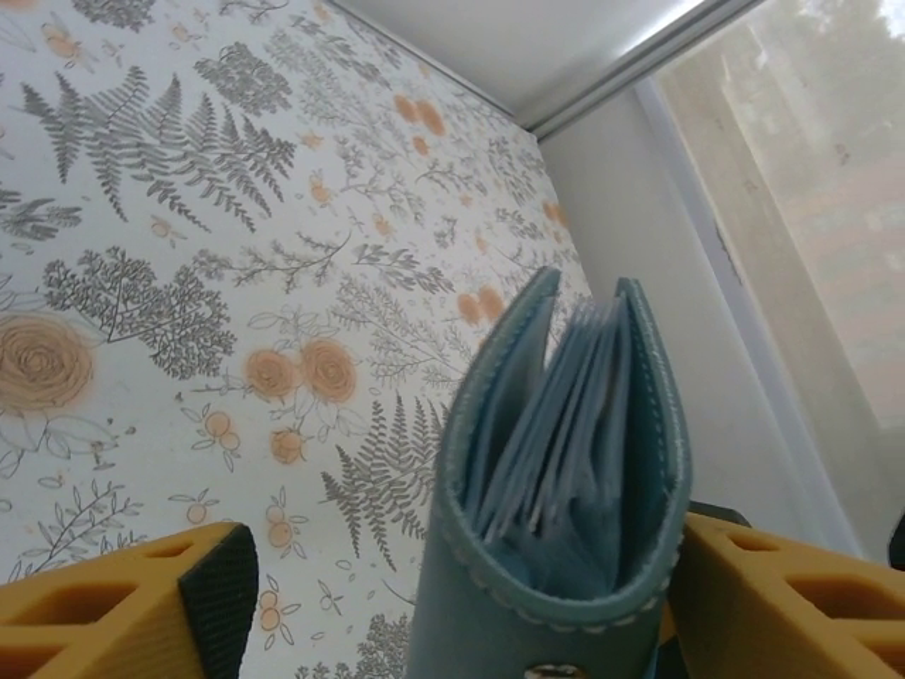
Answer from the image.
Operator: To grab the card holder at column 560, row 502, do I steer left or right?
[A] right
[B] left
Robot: A
